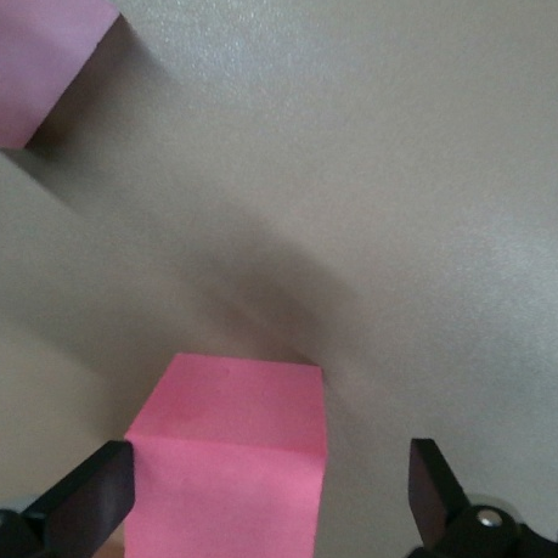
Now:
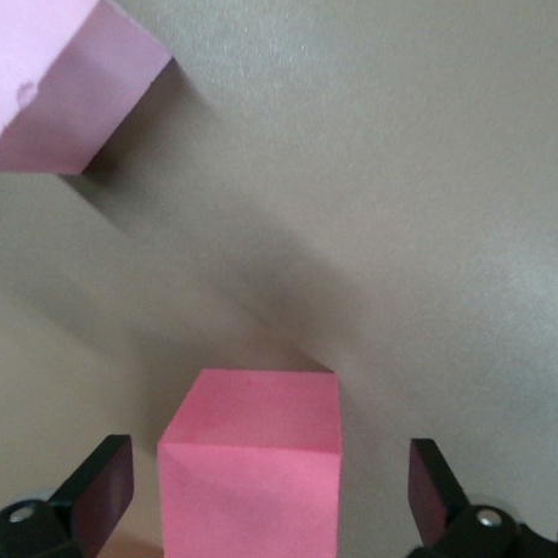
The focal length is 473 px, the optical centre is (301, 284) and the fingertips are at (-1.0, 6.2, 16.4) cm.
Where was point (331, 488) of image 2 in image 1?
[313, 490]
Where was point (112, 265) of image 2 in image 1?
[65, 248]
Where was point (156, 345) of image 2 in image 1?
[120, 332]
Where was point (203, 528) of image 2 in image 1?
[170, 528]
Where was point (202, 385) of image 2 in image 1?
[175, 372]
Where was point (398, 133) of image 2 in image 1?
[371, 95]
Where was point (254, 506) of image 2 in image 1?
[229, 506]
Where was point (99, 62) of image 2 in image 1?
[28, 12]
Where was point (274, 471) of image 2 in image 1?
[253, 470]
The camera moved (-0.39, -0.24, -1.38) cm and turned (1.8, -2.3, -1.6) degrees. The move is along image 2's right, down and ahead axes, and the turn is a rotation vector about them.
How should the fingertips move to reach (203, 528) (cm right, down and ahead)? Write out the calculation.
Same point in image 1: (170, 528)
Lens distortion: small
Without the rotation = (170, 528) rotated by (-1.8, 2.3, 1.6) degrees = (181, 541)
Shift in x = 181 - 203 = -22 px
Pixels from centre = 181 - 301 = -120 px
Depth = (focal length * move right - pixels from centre * move ahead) / shift = (473 * (-0.39) - (-120) * (-1.38)) / (-22) = (-184.47 - 165.6) / (-22) = -350.07 / (-22) = 15.9 cm
Right of the camera = (x - centre x) * depth / focal length = (203 - 301) * 15.9 / 473 = -3.3 cm
Down from the camera = (y - centre y) * depth / focal length = (528 - 284) * 15.9 / 473 = 8.2 cm
From the fingertips = (right, down, depth) - fingertips = (-3.3, 8.2, 15.9) - (-1.0, 6.2, 16.4) = (-2.3, 2.0, -0.5) cm
Between the fingers? no
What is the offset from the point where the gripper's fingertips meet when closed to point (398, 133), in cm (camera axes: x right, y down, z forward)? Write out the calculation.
Same point in image 1: (371, 95)
Lens distortion: small
Without the rotation = (371, 95) rotated by (-1.8, 2.3, 1.6) degrees = (395, 113)
Shift in y = 113 - 133 = -20 px
Pixels from centre = 113 - 284 = -171 px
Depth = (focal length * move down - pixels from centre * move ahead) / shift = (473 * (-0.24) - (-171) * (-1.38)) / (-20) = (-113.52 - 235.98) / (-20) = -349.5 / (-20) = 17.5 cm
Right of the camera = (x - centre x) * depth / focal length = (398 - 301) * 17.5 / 473 = 3.6 cm
Down from the camera = (y - centre y) * depth / focal length = (133 - 284) * 17.5 / 473 = -5.6 cm
From the fingertips = (right, down, depth) - fingertips = (3.6, -5.6, 17.5) - (-1.0, 6.2, 16.4) = (4.6, -11.8, 1.1) cm
Between the fingers? no
